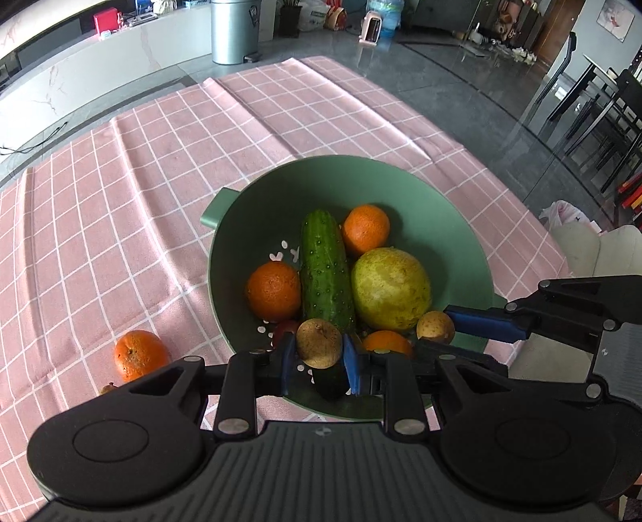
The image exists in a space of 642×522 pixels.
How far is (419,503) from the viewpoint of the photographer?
3.8cm

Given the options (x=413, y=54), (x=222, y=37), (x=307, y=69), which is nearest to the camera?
(x=307, y=69)

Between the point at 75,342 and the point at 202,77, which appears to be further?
the point at 202,77

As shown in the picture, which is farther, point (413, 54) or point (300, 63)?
point (413, 54)

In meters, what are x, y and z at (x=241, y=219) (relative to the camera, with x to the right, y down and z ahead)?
(-0.057, -0.034, 0.204)

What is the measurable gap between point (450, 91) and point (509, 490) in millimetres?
1930

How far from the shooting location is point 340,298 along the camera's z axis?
0.21m

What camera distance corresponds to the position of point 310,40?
59.47 inches

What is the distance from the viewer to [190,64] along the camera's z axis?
119.9 cm

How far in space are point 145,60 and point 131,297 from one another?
5.040 feet

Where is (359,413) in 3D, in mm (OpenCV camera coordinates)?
(21, 80, 151)

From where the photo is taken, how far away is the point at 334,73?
473mm

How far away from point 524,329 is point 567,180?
1931mm

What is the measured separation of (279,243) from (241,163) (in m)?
0.13

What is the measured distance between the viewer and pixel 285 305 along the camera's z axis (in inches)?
8.32

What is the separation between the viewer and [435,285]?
0.822 ft

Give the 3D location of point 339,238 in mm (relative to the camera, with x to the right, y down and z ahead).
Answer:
(14, -24, 239)

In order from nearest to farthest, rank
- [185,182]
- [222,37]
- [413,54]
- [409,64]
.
[185,182] → [222,37] → [409,64] → [413,54]

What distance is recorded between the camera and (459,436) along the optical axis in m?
0.05

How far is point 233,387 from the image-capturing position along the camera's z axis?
78mm

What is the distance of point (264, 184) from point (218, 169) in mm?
138

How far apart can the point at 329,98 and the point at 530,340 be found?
1.452ft
